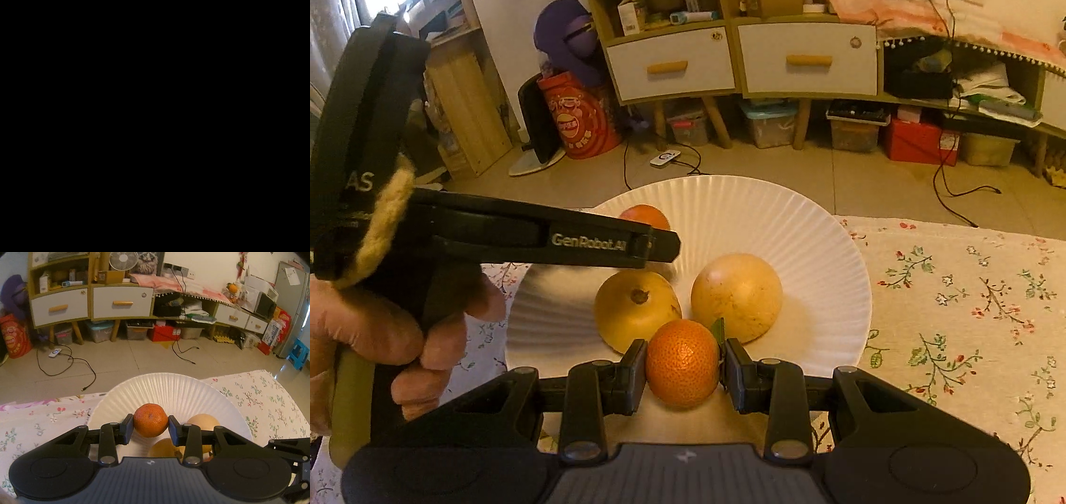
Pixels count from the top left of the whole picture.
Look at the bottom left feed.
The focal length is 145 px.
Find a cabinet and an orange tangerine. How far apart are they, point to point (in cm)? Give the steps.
Cabinet: at (116, 302), depth ≈ 72.9 cm
Orange tangerine: at (150, 419), depth ≈ 13.7 cm
Difference across the image ≈ 55.0 cm
Depth difference = 72.9 - 13.7 = 59.2 cm
Total distance = √(difference across the image² + depth difference²) = √(55.0² + 59.2²) = 80.8 cm
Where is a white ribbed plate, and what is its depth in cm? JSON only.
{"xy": [174, 387], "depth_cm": 21.4}
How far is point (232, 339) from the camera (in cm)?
130.0
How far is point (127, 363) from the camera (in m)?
0.805
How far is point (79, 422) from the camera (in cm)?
18.0
